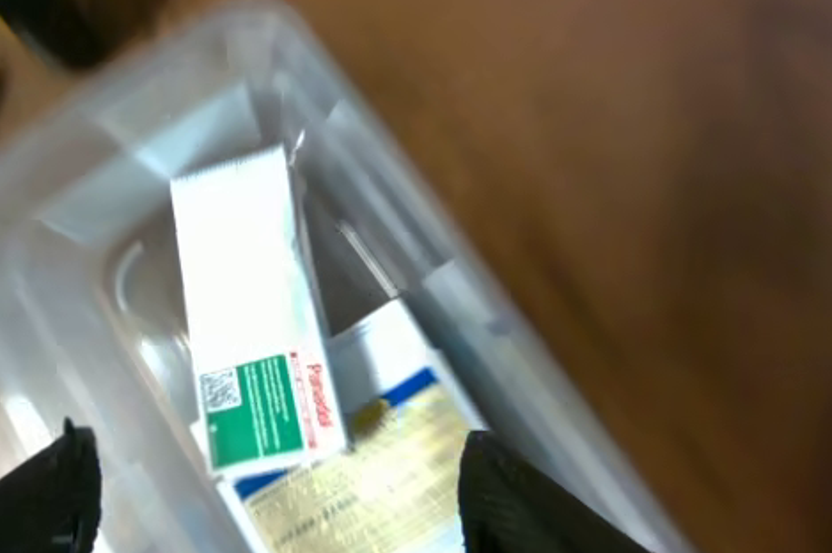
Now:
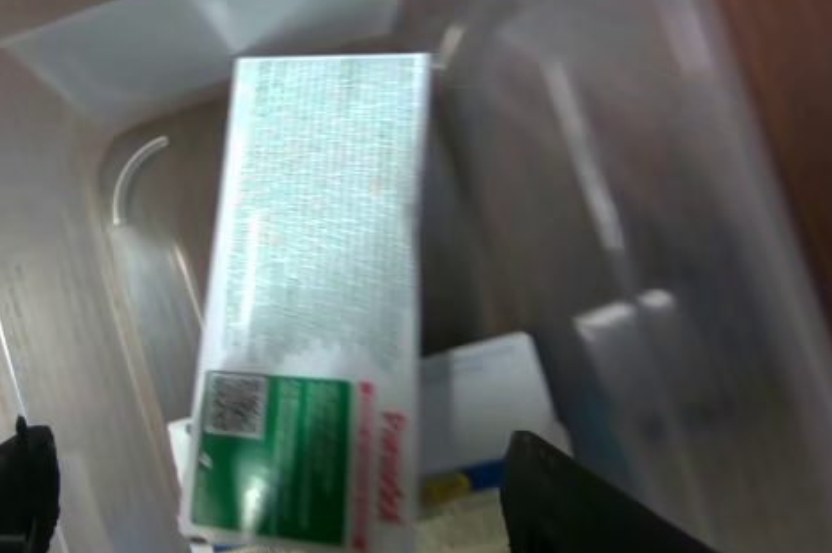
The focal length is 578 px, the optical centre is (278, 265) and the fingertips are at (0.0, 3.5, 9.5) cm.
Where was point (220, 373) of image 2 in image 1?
[208, 374]
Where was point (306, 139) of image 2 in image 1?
[223, 215]
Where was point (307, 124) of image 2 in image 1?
[222, 206]
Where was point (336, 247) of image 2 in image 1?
[255, 276]
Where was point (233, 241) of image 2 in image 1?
[190, 290]
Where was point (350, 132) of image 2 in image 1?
[248, 203]
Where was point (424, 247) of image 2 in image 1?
[315, 263]
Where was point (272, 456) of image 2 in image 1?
[250, 412]
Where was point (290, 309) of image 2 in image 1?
[236, 323]
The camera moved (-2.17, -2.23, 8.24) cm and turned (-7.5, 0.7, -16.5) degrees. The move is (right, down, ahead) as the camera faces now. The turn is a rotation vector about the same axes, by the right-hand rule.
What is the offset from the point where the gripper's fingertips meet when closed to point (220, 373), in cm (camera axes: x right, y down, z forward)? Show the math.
Same point in image 1: (208, 374)
Lens distortion: small
Corrected for the turn = (208, 374) rotated by (7.5, -0.7, 16.5) degrees = (185, 273)
Shift in y = 273 − 373 = -100 px
Pixels from centre = 273 − 265 = 8 px
Depth = (focal length × move down − pixels from centre × move ahead) ÷ shift = (578 × (-2.23) − 8 × 8.24) ÷ (-100) = (-1288.94 − 65.92) ÷ (-100) = -1354.86 ÷ (-100) = 13.5 cm
Right of the camera = (x − centre x) × depth ÷ focal length = (220 − 278) × 13.5 ÷ 578 = -1.4 cm
Down from the camera = (y − centre y) × depth ÷ focal length = (373 − 265) × 13.5 ÷ 578 = 2.5 cm
Offset = (right, down, depth) − fingertips = (-1.4, 2.5, 13.5) − (0.0, 3.5, 9.5) = (-1.4, -1.0, 4.0) cm
Would the fingertips close on that exact spot? no
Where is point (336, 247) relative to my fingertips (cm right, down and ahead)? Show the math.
Same point in image 1: (255, 276)
Lens distortion: small
Corrected for the turn = (255, 276) rotated by (7.5, -0.7, 16.5) degrees = (257, 193)
Shift in x = 257 − 336 = -79 px
Pixels from centre = 257 − 278 = -21 px
Depth = (focal length × move right − pixels from centre × move ahead) ÷ shift = (578 × (-2.17) − (-21) × 8.24) ÷ (-79) = (-1254.26 − (-173.04)) ÷ (-79) = -1081.22 ÷ (-79) = 13.7 cm
Right of the camera = (x − centre x) × depth ÷ focal length = (336 − 278) × 13.7 ÷ 578 = 1.4 cm
Down from the camera = (y − centre y) × depth ÷ focal length = (247 − 265) × 13.7 ÷ 578 = -0.4 cm
Offset = (right, down, depth) − fingertips = (1.4, -0.4, 13.7) − (0.0, 3.5, 9.5) = (1.4, -3.9, 4.2) cm
Would the fingertips close on that exact spot? no
